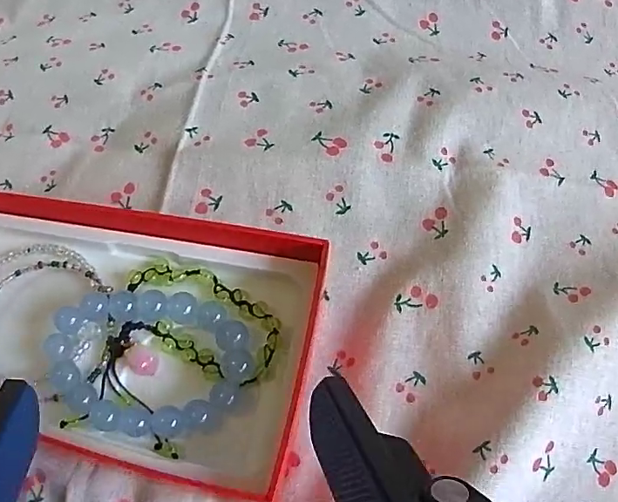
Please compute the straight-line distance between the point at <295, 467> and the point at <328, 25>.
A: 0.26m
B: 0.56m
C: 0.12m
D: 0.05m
A
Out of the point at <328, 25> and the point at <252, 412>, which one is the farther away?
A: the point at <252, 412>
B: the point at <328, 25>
B
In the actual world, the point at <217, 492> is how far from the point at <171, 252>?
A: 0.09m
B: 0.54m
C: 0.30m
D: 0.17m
A
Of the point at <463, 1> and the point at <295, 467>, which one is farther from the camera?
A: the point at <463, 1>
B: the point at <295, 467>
A
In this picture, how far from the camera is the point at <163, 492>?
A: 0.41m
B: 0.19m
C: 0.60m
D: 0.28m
B
